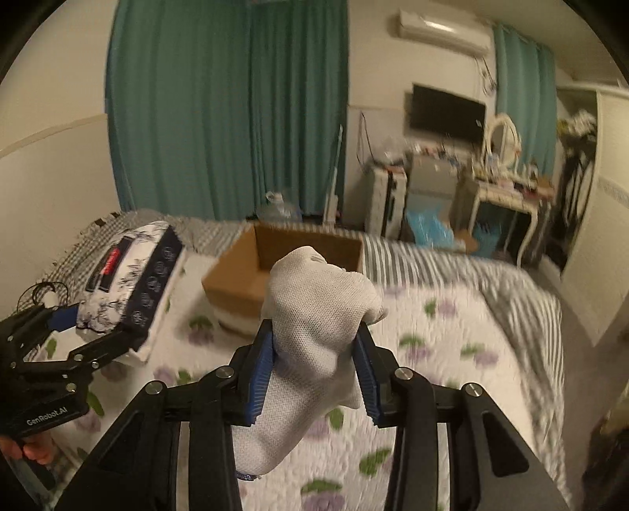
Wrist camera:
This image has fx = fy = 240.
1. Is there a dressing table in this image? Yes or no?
yes
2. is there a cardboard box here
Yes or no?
yes
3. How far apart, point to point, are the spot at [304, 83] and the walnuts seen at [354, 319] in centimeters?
not in frame
